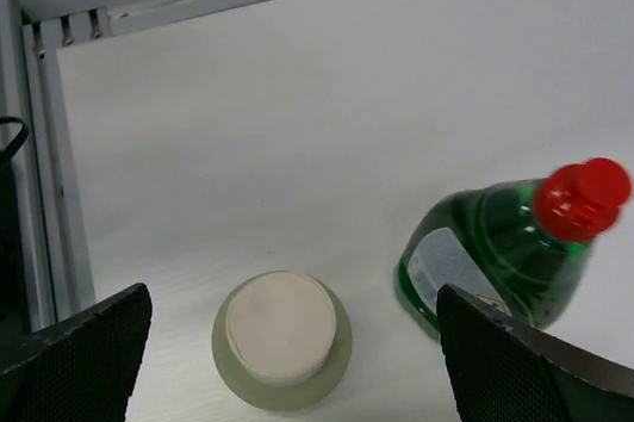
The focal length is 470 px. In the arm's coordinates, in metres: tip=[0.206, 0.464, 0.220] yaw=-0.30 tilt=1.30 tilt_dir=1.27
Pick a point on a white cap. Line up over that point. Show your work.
White cap: pixel (281, 315)
Spot straight below the gripper: (290, 328)
Offset right in the image ~ -0.004 m
Offset up in the image ~ 0.005 m
Image right, in the arm's axes = (cos(yaw), sin(yaw)) = (cos(-0.30), sin(-0.30)) = (0.955, -0.296)
Image up, in the arm's axes = (-sin(yaw), cos(yaw)) = (0.296, 0.955)
Move = offset right * image right + offset up * image up = -0.004 * (0.955, -0.296) + 0.005 * (0.296, 0.955) = (-0.002, 0.006) m
Target = tip + move = (0.206, 0.464) + (-0.002, 0.006) = (0.204, 0.470) m
Distance to move = sqrt((-0.002)**2 + 0.006**2) = 0.006 m
Already lined up (within 0.02 m)? 0.006 < 0.02, so yes
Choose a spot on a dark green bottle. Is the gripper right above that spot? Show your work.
Dark green bottle: pixel (511, 243)
Spot straight below the gripper: (290, 328)
Offset right in the image ~ 0.096 m
Offset up in the image ~ 0.035 m
Image right, in the arm's axes = (cos(yaw), sin(yaw)) = (cos(-0.30), sin(-0.30)) = (0.955, -0.296)
Image up, in the arm's axes = (-sin(yaw), cos(yaw)) = (0.296, 0.955)
Move = offset right * image right + offset up * image up = 0.096 * (0.955, -0.296) + 0.035 * (0.296, 0.955) = (0.102, 0.005) m
Target = tip + move = (0.206, 0.464) + (0.102, 0.005) = (0.308, 0.469) m
Distance to move = sqrt(0.102**2 + 0.005**2) = 0.102 m
Lined up (within 0.02 m)? 0.102 >= 0.02, so no
